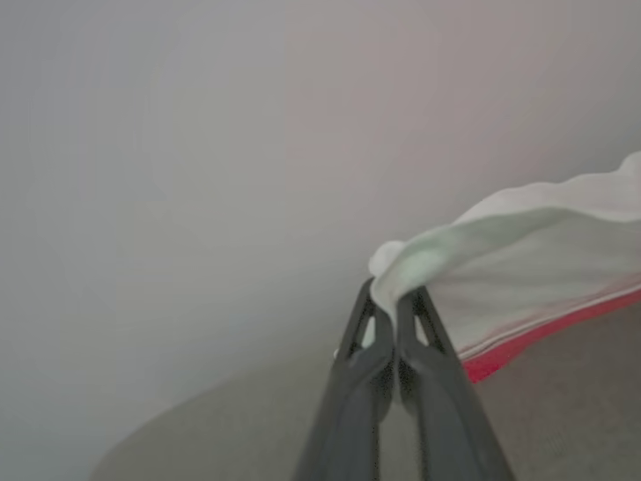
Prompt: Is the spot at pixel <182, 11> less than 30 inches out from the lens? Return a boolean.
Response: True

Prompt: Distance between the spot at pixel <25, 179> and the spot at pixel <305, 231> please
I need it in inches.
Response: roughly 9.4 inches

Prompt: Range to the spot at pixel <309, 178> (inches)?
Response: Roughly 16.0 inches.

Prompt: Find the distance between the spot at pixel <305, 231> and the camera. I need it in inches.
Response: That's 17.7 inches.

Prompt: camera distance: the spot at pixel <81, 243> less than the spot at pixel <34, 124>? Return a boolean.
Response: False

